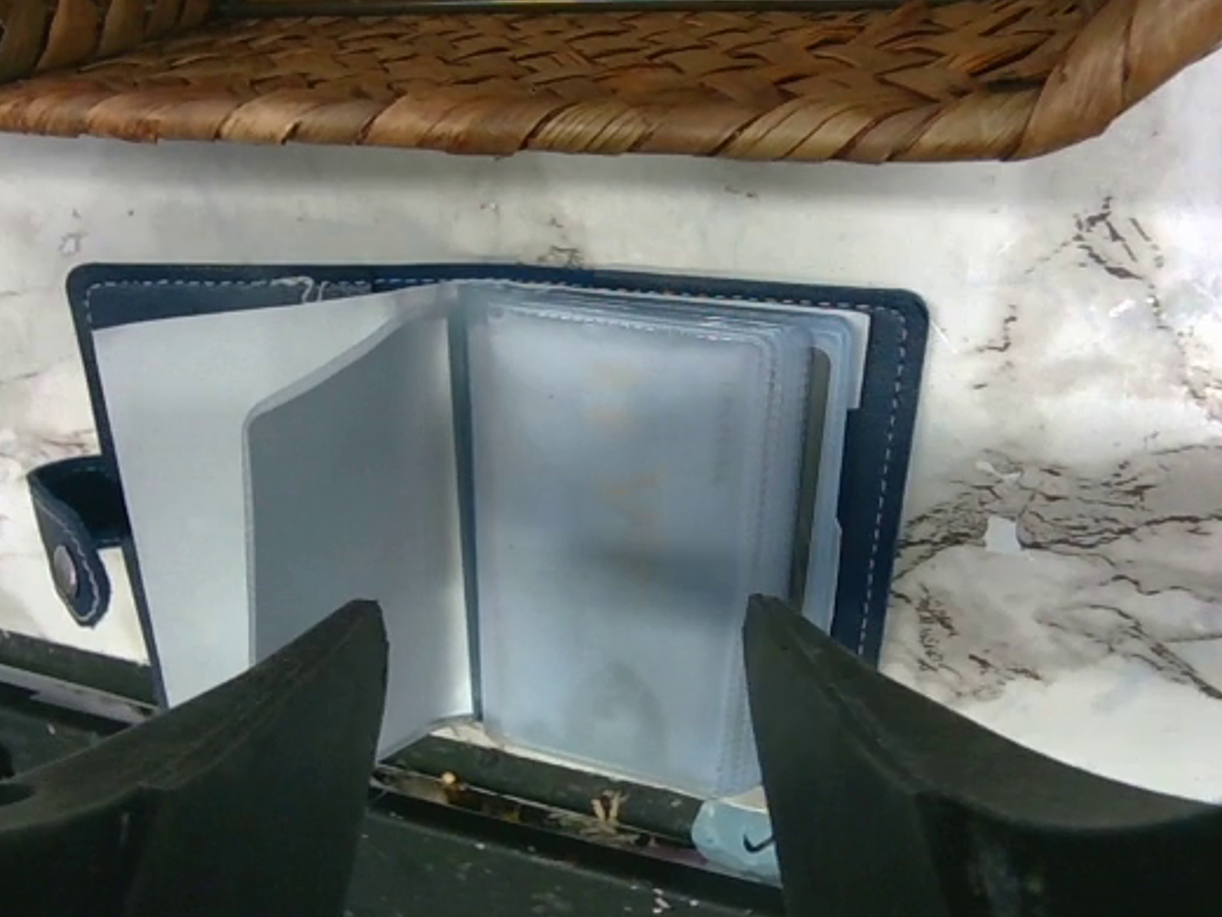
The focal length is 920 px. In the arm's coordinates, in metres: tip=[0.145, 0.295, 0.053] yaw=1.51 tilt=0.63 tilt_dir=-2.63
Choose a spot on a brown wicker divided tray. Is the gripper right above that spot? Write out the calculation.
Brown wicker divided tray: pixel (871, 48)
Spot straight below the gripper: (617, 561)
Error right in the picture ≈ 0.041 m
Error up in the picture ≈ 0.082 m
Picture right, in the arm's axes = (cos(yaw), sin(yaw)) = (cos(1.51), sin(1.51)) = (0.061, 0.998)
Picture up, in the arm's axes = (-sin(yaw), cos(yaw)) = (-0.998, 0.061)
Move = error right · picture right + error up · picture up = 0.041 · (0.061, 0.998) + 0.082 · (-0.998, 0.061) = (-0.079, 0.046) m
Target = tip + move = (0.145, 0.295) + (-0.079, 0.046) = (0.066, 0.341) m
Length of the move = √((-0.079)² + 0.046²) = 0.091 m
Lined up (within 0.02 m)? 0.091 ≥ 0.02, so no
